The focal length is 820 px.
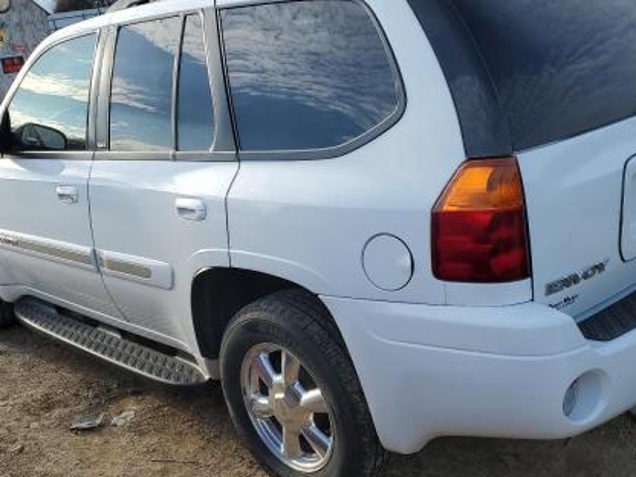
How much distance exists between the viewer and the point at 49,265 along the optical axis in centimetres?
406

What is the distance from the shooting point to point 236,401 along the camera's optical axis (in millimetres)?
3099

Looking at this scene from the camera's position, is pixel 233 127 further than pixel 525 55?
Yes

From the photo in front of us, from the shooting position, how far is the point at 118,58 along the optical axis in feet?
11.6

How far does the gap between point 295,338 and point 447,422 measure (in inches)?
22.1

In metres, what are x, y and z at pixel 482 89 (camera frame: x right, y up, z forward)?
(0.46, 0.42, 2.31)

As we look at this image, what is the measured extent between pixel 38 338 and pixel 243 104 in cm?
278

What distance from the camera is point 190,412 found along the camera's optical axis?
381cm

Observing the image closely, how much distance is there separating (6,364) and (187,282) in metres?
2.05

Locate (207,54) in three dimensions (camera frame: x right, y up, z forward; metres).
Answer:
(-0.41, 0.68, 3.06)

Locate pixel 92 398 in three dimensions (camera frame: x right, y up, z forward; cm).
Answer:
(-112, -79, 409)

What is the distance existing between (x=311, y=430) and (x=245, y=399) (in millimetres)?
309

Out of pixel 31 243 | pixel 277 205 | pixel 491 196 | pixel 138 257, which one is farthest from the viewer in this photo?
pixel 31 243

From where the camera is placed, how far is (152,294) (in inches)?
133

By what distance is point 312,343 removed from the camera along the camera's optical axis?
2.64 m

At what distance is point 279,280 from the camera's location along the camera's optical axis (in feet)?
9.39

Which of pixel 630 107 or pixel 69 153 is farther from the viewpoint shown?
pixel 69 153

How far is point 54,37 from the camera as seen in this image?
412 centimetres

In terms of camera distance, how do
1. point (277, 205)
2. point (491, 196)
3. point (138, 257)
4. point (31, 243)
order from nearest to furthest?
point (491, 196) < point (277, 205) < point (138, 257) < point (31, 243)

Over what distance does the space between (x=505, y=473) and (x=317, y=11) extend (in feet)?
5.88

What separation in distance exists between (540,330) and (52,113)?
269 cm

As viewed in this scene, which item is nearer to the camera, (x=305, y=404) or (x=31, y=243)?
(x=305, y=404)

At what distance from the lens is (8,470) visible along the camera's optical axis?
3.50m
